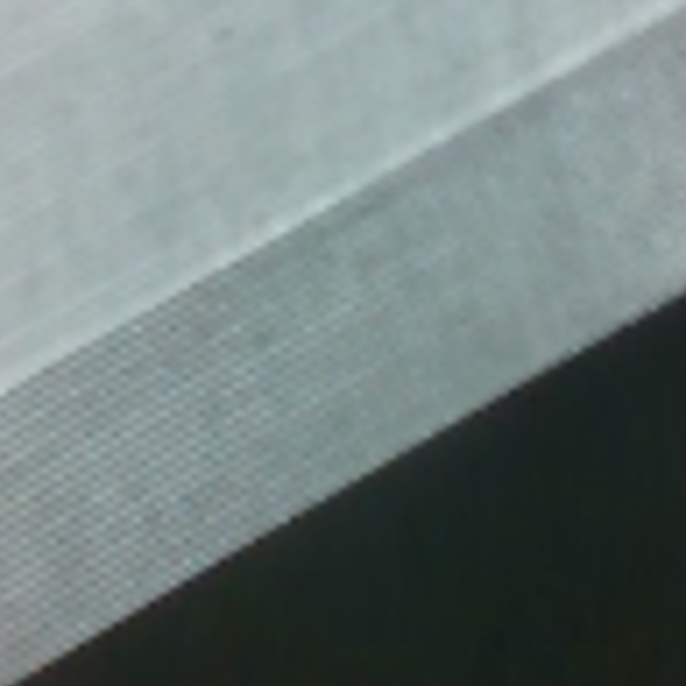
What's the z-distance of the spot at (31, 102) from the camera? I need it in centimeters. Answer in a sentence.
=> I'd estimate 40 cm.
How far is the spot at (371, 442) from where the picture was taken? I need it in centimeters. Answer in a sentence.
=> Its depth is about 40 cm.
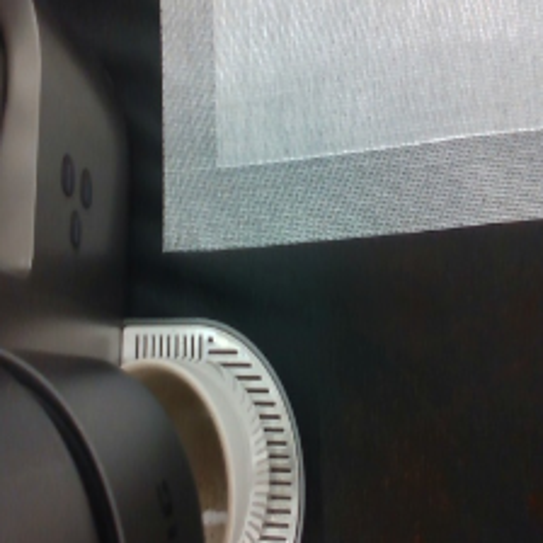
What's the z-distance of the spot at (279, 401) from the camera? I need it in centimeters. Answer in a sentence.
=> I'd estimate 39 cm.
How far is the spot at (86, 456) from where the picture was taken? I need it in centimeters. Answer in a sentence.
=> Its depth is about 16 cm.
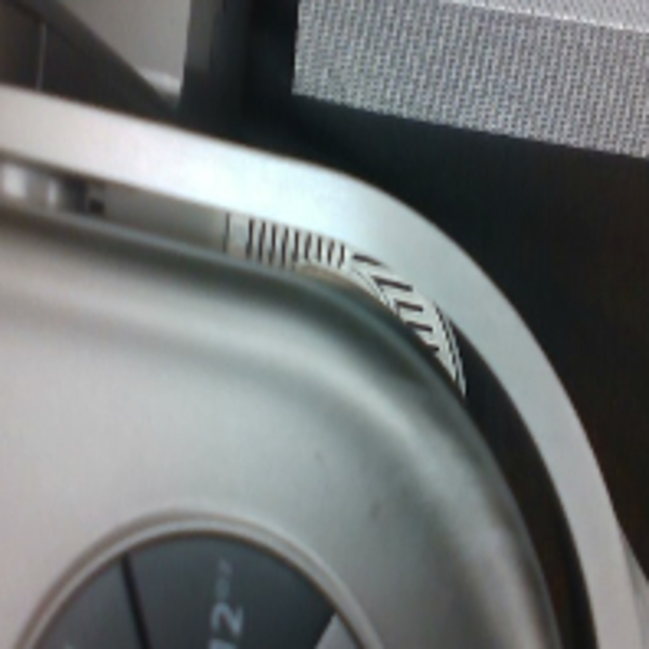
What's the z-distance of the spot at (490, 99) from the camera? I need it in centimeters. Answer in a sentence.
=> I'd estimate 41 cm.
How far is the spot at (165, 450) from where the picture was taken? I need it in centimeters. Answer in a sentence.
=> Its depth is about 11 cm.
